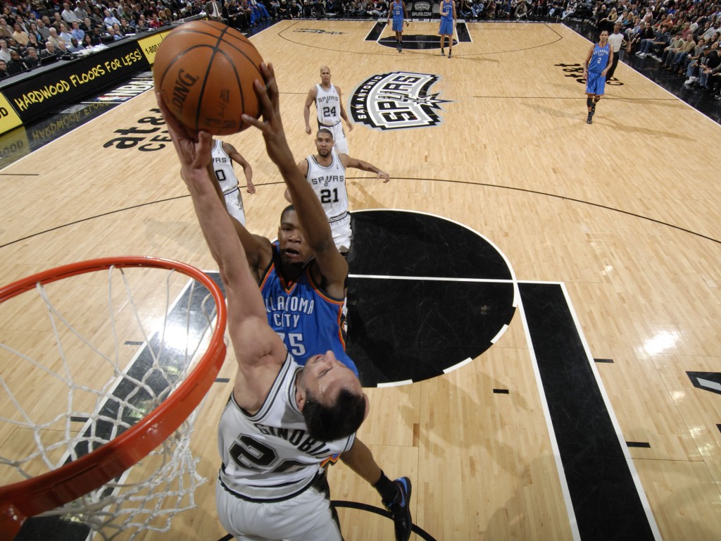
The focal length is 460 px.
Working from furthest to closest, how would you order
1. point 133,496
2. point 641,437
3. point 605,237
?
point 605,237
point 641,437
point 133,496

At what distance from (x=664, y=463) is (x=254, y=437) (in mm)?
3291

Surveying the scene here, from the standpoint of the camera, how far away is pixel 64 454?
138 inches

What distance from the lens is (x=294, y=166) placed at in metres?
1.74

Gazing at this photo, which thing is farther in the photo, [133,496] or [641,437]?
[641,437]

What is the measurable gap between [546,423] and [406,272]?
2.32m

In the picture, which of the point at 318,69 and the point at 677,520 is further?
the point at 318,69

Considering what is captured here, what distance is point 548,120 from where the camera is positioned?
9953 mm

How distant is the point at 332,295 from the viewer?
2.48m

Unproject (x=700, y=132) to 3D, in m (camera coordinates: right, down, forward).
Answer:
(6.90, -2.79, 9.27)

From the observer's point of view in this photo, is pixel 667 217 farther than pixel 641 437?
Yes

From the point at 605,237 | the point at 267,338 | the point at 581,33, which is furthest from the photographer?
the point at 581,33

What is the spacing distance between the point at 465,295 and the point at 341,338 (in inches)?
109

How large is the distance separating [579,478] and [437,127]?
7.86 metres

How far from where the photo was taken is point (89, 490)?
167 centimetres

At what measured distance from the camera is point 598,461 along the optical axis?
3500 millimetres

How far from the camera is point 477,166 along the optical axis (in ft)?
26.6

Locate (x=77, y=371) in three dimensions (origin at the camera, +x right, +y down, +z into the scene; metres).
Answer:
(-2.67, 0.95, 4.32)

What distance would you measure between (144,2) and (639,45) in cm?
1891

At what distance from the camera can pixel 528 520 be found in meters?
3.16

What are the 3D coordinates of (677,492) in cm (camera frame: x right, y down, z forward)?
(230, 161, 331)

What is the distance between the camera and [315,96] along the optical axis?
24.2 feet

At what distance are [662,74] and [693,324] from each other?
1176 cm
